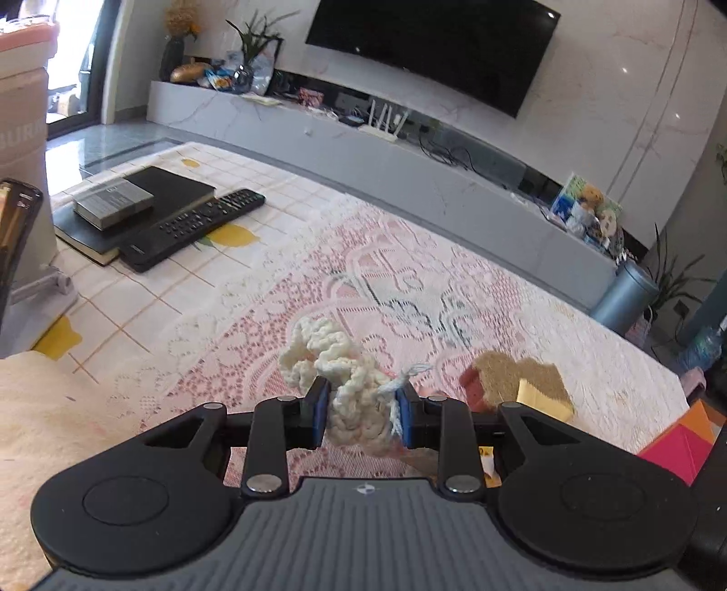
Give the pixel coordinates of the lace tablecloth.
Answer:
(273,318)

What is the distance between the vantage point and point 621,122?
1256 mm

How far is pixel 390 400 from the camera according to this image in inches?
5.04

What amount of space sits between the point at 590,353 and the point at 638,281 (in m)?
1.33

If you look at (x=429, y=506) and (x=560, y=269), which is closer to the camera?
(x=429, y=506)

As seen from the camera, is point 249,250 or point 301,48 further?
point 301,48

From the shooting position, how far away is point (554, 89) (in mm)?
1316

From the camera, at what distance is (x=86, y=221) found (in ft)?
0.94

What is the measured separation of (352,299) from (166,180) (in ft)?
1.07

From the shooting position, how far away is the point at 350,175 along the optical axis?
169.6 centimetres

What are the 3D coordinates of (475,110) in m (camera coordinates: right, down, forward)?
(0.592, -1.032, 1.534)

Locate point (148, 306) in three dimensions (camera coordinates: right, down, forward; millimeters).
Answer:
(-190, 2, 253)

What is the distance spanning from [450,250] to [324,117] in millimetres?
1429

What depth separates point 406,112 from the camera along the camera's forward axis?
1646 mm

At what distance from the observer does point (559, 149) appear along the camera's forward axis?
149.1 centimetres

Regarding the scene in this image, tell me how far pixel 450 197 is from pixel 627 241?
118.4 cm

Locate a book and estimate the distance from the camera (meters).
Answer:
(173, 187), 0.395 meters

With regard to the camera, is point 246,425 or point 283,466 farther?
point 246,425

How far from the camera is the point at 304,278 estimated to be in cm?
35.2

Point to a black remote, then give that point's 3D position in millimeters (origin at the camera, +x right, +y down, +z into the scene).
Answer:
(196, 227), at (-188, -84, 338)
